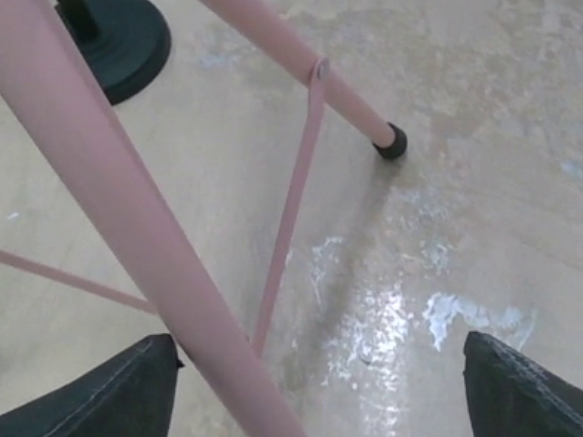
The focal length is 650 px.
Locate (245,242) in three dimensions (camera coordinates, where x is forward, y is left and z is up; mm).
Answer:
(391, 27, -15)

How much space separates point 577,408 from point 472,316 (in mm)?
260

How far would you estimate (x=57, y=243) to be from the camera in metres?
0.411

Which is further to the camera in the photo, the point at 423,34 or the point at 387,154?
the point at 423,34

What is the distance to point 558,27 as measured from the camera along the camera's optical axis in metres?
0.447

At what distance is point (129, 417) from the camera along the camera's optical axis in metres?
0.117

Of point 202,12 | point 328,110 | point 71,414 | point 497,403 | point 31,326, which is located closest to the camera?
point 71,414

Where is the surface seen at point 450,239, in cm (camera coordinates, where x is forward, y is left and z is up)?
(37.3, -9.3, -1.2)

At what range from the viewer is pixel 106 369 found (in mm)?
117

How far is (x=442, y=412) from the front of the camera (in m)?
0.321

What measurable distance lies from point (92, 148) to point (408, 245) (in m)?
0.279

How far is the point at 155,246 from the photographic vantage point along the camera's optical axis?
0.127m

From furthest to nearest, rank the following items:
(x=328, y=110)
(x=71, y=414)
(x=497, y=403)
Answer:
(x=328, y=110) → (x=497, y=403) → (x=71, y=414)

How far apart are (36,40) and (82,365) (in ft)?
0.949

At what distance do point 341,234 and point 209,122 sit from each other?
128 mm

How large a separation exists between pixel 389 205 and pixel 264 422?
0.844 feet

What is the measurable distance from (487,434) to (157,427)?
6.9 centimetres

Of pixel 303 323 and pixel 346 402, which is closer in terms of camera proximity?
pixel 346 402

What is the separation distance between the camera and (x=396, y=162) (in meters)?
0.406

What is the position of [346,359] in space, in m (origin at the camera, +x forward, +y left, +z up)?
(0.343, -0.030, -0.076)

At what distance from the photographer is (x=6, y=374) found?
1.209 ft

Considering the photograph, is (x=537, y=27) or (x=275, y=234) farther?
(x=537, y=27)

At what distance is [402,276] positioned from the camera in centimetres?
36.5
